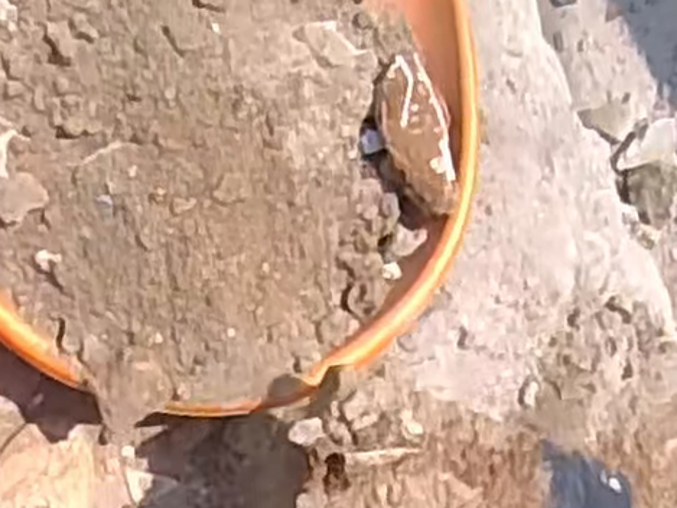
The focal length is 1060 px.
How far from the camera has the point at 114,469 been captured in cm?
93.5

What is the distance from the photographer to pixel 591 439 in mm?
1135

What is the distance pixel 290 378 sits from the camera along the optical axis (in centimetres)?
80.8

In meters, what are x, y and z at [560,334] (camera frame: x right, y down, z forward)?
(0.219, 0.080, 1.097)

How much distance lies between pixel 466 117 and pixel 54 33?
1.113 feet

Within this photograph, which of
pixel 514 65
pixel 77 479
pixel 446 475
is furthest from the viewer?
pixel 514 65

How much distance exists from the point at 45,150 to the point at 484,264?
426mm

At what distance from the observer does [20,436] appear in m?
0.875

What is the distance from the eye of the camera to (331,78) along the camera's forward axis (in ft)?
2.697

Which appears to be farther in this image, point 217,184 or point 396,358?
point 396,358

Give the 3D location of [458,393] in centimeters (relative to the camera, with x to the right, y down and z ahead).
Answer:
(11.2, 13.3, 103.9)

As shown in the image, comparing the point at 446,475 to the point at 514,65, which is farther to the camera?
the point at 514,65

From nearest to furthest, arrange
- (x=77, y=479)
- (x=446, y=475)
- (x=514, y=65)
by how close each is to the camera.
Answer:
(x=446, y=475) → (x=77, y=479) → (x=514, y=65)

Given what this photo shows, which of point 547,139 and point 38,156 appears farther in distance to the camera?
point 547,139

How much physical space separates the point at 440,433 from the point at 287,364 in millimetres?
137

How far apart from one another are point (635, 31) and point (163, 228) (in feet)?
4.365

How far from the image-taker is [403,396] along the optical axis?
72.4cm

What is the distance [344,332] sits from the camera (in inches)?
32.48

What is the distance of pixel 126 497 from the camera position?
3.085ft

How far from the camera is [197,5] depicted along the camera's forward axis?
802mm

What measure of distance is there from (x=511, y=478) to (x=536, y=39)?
460 mm

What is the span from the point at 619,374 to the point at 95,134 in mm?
614

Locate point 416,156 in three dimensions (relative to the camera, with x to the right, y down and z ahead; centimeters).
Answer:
(5.9, -7.6, 83.3)
